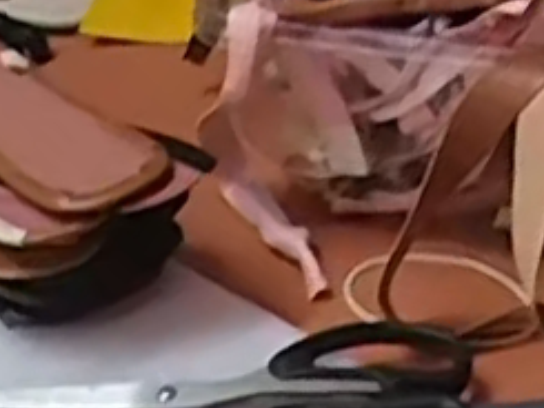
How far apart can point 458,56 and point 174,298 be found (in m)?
0.15

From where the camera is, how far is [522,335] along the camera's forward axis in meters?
0.48

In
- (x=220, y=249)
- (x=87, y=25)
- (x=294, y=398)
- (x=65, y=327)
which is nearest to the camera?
(x=294, y=398)

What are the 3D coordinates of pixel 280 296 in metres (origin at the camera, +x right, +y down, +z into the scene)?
(0.004, 0.038, 0.529)

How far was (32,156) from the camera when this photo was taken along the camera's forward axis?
493 mm

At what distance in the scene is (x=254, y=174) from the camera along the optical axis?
0.58 meters

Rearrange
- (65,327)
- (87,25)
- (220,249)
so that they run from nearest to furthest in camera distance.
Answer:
(65,327) → (220,249) → (87,25)

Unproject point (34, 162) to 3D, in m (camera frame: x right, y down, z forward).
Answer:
(-0.091, -0.016, 0.488)

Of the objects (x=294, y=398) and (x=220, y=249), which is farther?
(x=220, y=249)

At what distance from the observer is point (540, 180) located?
0.45 m

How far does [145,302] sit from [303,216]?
0.09 metres

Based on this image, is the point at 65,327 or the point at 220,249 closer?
the point at 65,327

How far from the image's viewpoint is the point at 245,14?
1.634 feet

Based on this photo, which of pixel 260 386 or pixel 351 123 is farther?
pixel 351 123

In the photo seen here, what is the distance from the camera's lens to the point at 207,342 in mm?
486

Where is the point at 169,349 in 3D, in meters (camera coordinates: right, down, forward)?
(-0.039, 0.055, 0.484)

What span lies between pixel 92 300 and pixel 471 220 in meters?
0.16

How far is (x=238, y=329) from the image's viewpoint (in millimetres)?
493

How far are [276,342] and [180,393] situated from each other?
4.6 centimetres

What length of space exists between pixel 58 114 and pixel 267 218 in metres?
0.10

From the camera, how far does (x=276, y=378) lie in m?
0.46

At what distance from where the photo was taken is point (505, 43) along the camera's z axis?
18.63 inches
